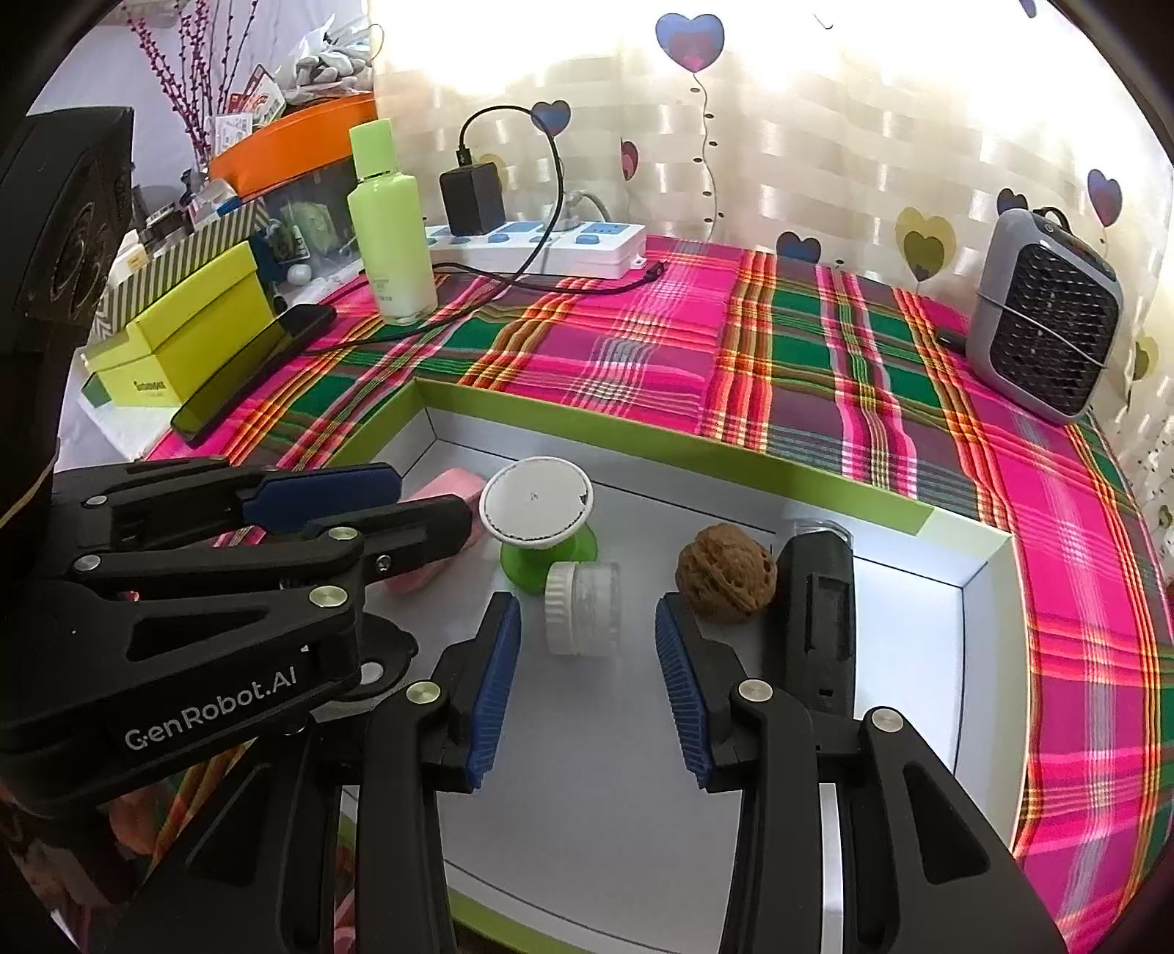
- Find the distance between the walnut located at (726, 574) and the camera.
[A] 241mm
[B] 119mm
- B
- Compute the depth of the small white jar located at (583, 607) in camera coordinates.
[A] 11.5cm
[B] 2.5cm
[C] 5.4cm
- A
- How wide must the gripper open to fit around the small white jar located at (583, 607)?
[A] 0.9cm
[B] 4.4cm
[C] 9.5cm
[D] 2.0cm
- D
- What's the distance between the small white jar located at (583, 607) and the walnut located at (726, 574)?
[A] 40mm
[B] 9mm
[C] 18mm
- A
